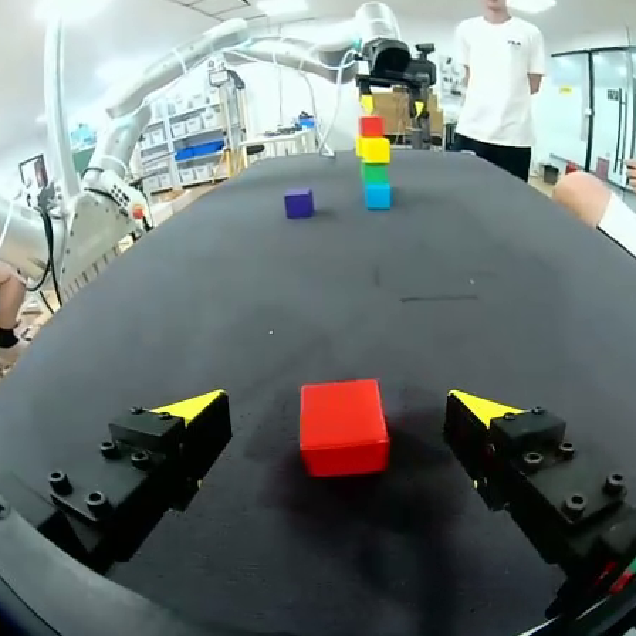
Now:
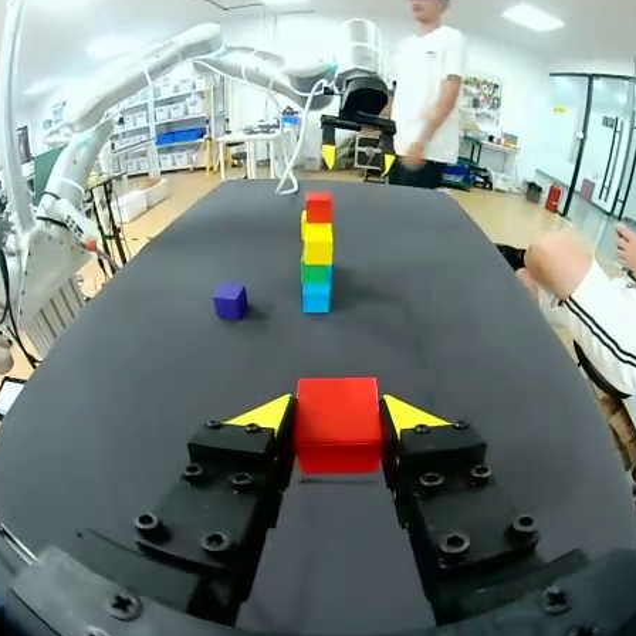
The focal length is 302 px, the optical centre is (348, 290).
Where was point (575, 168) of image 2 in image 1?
[588, 146]
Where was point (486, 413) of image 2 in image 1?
[550, 261]
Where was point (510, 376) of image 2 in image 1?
[561, 243]
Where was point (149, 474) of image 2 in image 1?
[220, 324]
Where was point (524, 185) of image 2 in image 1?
[541, 168]
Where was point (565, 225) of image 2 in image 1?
hidden
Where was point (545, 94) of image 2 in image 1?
[550, 76]
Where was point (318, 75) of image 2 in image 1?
[346, 48]
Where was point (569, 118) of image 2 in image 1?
[576, 96]
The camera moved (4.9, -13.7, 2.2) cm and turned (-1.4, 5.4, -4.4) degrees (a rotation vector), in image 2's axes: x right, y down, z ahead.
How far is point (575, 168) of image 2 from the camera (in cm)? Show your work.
In image 1: (588, 146)
Lens distortion: too large to triangulate
Depth ≈ 320.8 cm
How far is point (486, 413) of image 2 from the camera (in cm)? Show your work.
In image 1: (550, 261)
Lens distortion: too large to triangulate
Depth ≈ 24.5 cm
